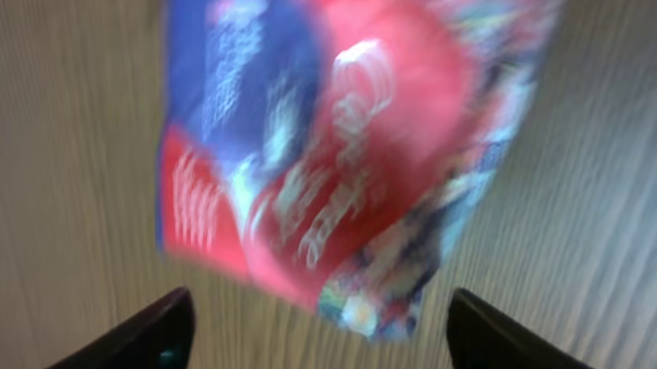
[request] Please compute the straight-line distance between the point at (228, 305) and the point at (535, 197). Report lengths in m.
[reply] ~0.19 m
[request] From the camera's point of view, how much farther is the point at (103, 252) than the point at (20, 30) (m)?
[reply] ~0.04 m
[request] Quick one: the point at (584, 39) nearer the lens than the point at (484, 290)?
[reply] yes
